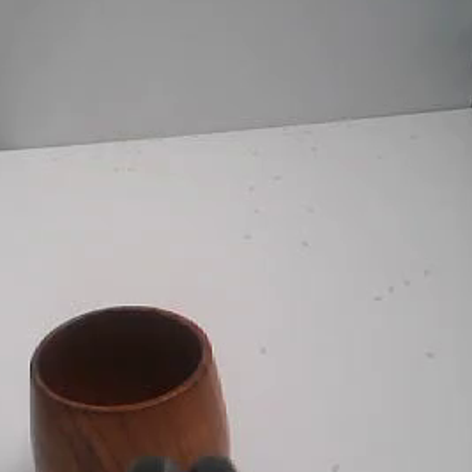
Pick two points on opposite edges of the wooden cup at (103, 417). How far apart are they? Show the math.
Actual size ≈ 7.0 cm
Edges: (32, 436), (219, 389)
Size in pixels = √((219 − 32)² + (436 − 389)²) = 193 px
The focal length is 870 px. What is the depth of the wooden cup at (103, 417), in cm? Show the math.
Depth = focal length × actual size ÷ size in pixels = 870 × 7.0 ÷ 193 = 31.6 cm
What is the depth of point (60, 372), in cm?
33.9
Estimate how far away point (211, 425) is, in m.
0.320
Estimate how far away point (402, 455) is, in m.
0.374
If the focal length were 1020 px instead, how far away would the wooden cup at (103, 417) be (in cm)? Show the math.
Depth = focal length × actual size ÷ size in pixels = 1020 × 7.0 ÷ 193 = 37.0 cm
